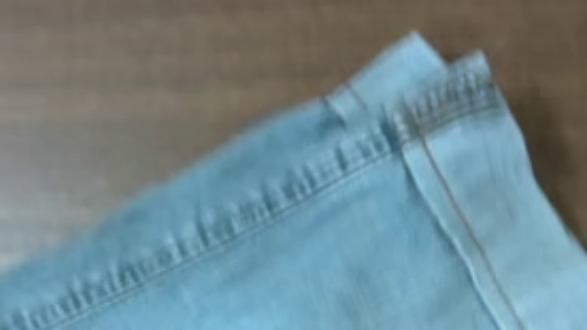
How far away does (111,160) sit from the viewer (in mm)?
254

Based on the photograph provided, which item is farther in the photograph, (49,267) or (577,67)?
(49,267)

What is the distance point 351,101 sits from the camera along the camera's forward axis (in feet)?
0.773

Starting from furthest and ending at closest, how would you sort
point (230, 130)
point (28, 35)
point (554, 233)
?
point (28, 35) > point (230, 130) > point (554, 233)

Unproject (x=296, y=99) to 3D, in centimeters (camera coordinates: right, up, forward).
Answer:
(0.1, 2.2, 24.1)

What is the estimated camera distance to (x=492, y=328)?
0.201 m

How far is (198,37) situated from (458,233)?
11.9cm

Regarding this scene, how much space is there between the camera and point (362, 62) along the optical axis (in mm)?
239

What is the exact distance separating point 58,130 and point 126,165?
0.110 feet

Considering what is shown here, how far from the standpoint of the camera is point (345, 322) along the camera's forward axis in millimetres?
213

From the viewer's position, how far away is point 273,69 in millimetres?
247

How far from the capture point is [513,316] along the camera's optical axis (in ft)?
0.658

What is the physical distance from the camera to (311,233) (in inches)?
8.86

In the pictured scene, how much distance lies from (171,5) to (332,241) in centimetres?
11.2

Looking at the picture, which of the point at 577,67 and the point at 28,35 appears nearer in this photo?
the point at 577,67

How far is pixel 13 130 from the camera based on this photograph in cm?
26.9

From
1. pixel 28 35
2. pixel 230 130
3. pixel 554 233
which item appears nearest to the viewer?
pixel 554 233

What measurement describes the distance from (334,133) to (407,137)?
0.079ft

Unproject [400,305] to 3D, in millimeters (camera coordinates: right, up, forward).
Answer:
(33, -44, 210)

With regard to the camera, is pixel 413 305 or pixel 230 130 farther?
pixel 230 130

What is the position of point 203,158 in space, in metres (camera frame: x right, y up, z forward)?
(-0.031, 0.002, 0.244)

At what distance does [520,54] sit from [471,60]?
1.5 centimetres

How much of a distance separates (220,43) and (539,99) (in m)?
0.112
